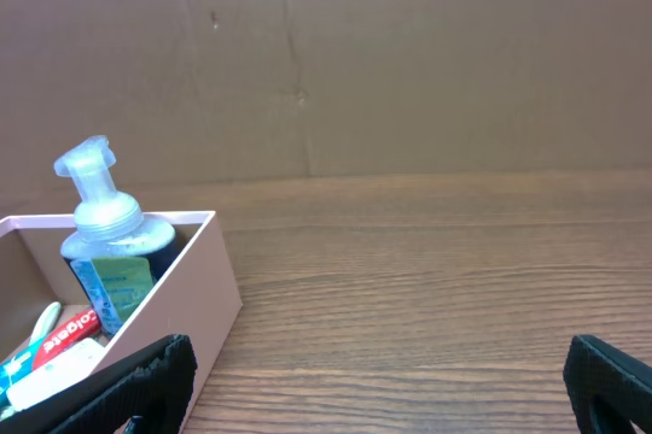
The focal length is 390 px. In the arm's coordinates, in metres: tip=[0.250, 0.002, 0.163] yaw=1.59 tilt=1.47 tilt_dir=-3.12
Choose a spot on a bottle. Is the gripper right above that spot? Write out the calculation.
Bottle: pixel (118, 252)
Where the gripper would land: below the picture
Error right in the picture ≈ -0.194 m
Error up in the picture ≈ 0.169 m
Picture right, in the arm's axes = (cos(yaw), sin(yaw)) = (cos(1.59), sin(1.59)) = (-0.019, 1.000)
Picture up, in the arm's axes = (-sin(yaw), cos(yaw)) = (-1.000, -0.019)
Move = error right × picture right + error up × picture up = -0.194 × (-0.019, 1.000) + 0.169 × (-1.000, -0.019) = (-0.165, -0.197) m
New position = tip + move = (0.250, 0.002) + (-0.165, -0.197) = (0.085, -0.195) m
Distance to move = √((-0.165)² + (-0.197)²) = 0.257 m
Lined up (within 0.02 m)? 0.257 ≥ 0.02, so no
